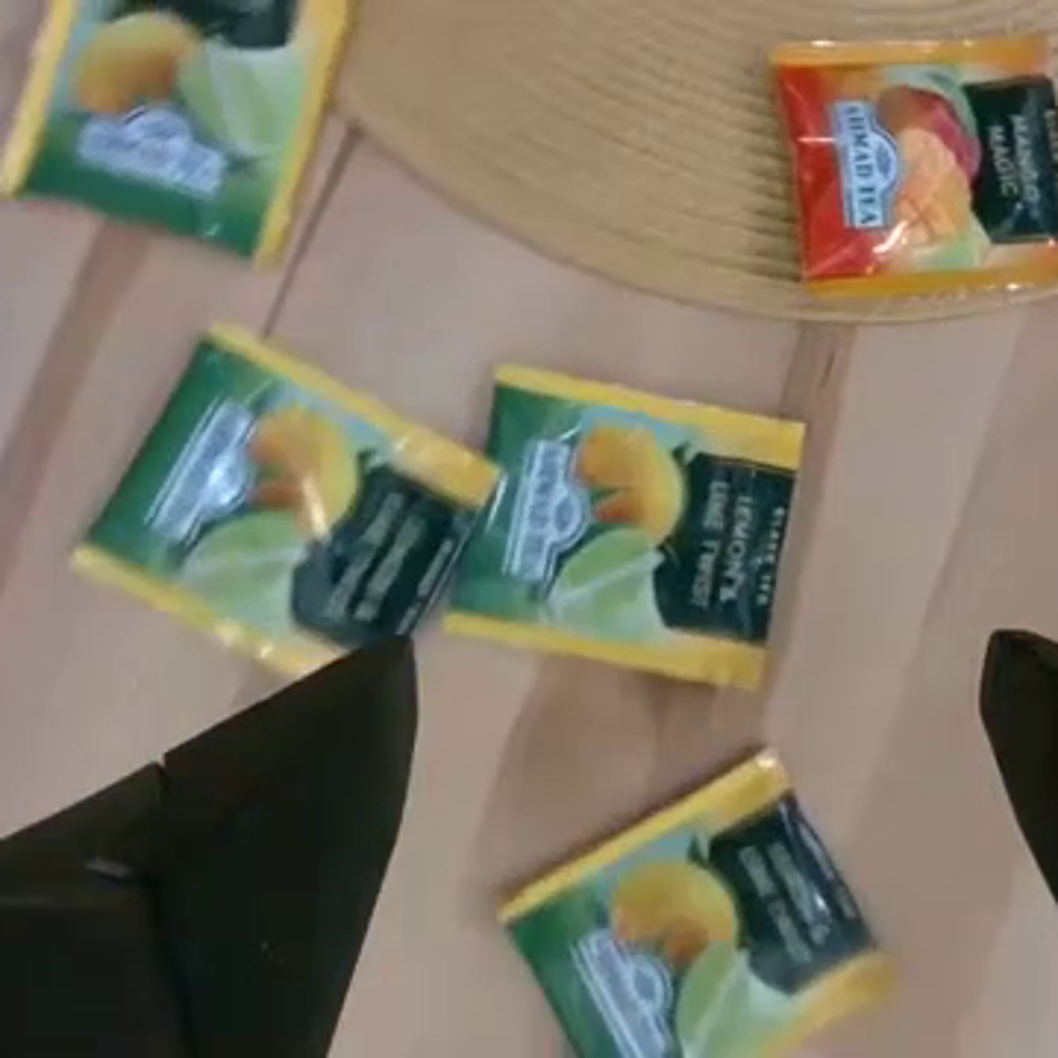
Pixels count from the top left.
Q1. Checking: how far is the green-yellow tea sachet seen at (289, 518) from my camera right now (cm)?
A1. The camera is 22.1 centimeters from the green-yellow tea sachet seen at (289, 518).

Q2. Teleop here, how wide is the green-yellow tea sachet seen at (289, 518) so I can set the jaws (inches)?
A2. Close to 3.0 inches.

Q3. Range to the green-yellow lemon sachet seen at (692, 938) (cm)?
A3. Around 22.7 centimeters.

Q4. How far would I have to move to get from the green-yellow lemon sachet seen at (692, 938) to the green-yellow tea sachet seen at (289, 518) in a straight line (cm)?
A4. Roughly 13.7 centimeters.

